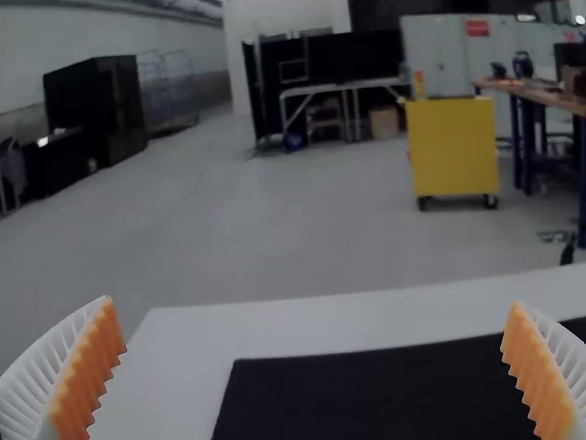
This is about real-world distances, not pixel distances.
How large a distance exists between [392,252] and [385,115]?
369.5 centimetres

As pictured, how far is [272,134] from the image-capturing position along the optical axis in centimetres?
700.6

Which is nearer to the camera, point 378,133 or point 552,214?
point 552,214

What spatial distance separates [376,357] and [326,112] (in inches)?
246.46

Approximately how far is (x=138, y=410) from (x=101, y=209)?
506.2cm

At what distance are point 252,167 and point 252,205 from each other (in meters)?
1.55

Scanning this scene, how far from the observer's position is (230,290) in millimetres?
3053

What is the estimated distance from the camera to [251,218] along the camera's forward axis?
4385 millimetres

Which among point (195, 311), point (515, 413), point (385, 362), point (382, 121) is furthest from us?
point (382, 121)

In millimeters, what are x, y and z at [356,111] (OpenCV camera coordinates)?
(549, -1584, 6662)

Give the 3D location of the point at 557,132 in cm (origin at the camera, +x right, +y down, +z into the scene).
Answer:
(285.8, -114.3, 525.9)

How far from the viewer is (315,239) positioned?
3736mm

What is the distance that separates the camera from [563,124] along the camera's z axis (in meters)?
5.46

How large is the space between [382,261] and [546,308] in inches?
91.91

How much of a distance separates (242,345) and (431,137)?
3.14m

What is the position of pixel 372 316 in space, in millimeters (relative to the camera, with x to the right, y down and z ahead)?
(108, 167, 955)

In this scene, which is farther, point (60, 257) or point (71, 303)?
point (60, 257)

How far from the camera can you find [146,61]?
732.0 cm

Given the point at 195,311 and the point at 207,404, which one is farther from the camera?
the point at 195,311

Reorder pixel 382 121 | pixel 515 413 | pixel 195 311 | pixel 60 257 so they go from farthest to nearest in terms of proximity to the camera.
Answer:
pixel 382 121 > pixel 60 257 > pixel 195 311 > pixel 515 413

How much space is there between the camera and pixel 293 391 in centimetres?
74.2

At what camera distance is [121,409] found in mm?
720

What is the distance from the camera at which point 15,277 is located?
3.62 metres
